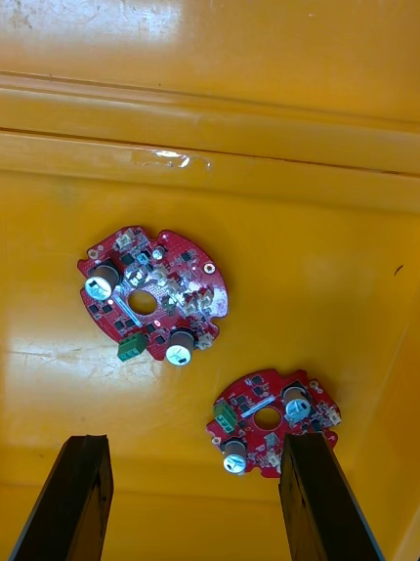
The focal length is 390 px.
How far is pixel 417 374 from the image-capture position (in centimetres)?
24.8

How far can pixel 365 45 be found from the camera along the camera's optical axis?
18.8cm

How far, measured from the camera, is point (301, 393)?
262 millimetres

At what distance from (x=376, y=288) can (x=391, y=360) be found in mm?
58

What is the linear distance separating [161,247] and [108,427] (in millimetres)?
159

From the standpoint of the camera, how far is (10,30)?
181mm

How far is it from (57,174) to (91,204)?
67 millimetres

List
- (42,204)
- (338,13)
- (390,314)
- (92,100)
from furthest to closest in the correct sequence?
(390,314) → (42,204) → (338,13) → (92,100)

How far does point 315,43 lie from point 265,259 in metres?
0.118

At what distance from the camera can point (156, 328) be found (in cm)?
24.6

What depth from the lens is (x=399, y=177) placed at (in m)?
0.152

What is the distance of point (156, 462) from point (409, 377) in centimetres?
19.9

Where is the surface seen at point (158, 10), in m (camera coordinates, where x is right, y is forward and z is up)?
(-0.025, 0.179, 0.132)

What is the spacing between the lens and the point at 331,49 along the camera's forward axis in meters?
0.188

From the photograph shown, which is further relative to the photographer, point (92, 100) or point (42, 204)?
point (42, 204)

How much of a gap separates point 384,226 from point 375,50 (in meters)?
0.094

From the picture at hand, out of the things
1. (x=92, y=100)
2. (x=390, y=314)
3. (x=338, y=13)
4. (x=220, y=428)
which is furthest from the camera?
(x=220, y=428)

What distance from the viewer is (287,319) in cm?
25.4

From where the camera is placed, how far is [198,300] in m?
0.226

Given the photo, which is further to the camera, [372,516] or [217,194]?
[372,516]

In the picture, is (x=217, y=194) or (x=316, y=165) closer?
(x=316, y=165)

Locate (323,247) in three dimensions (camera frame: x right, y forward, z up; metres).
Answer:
(0.068, 0.233, 0.020)

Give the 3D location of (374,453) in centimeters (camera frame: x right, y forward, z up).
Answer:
(12.0, 28.7, -12.7)
